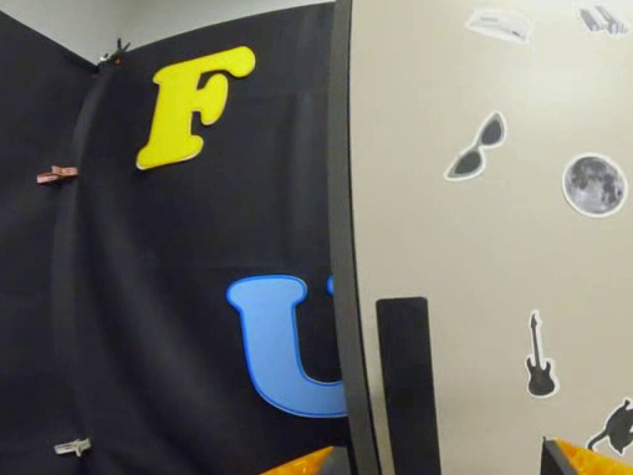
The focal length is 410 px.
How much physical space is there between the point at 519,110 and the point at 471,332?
0.581ft

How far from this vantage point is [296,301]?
0.762 m

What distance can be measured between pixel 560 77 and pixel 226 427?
0.863 metres

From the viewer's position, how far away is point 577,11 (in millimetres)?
239

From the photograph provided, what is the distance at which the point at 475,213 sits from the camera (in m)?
0.243

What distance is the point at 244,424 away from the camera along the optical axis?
75.1 centimetres

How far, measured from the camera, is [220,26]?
0.973 m

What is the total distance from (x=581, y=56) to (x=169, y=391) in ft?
3.054

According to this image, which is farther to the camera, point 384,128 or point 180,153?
point 180,153

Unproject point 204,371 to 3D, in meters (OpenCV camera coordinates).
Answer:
(-0.249, 0.302, 0.791)

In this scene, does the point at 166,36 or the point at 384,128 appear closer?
the point at 384,128

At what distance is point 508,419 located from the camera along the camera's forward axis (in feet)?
0.695

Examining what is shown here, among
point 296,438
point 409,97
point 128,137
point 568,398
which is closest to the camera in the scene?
point 568,398

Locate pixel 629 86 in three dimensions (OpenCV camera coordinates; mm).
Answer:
(214, -139, 215)

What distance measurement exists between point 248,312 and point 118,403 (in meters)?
0.455

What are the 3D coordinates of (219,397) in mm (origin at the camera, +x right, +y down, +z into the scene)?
(-222, 362, 774)

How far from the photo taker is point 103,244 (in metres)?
0.877

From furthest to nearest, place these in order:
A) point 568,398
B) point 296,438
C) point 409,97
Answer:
1. point 296,438
2. point 409,97
3. point 568,398

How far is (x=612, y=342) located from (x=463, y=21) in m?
0.300

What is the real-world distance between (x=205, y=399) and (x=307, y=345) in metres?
0.276

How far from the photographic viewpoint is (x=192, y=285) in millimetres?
825

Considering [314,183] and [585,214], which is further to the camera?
[314,183]

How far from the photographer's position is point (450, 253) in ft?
0.801
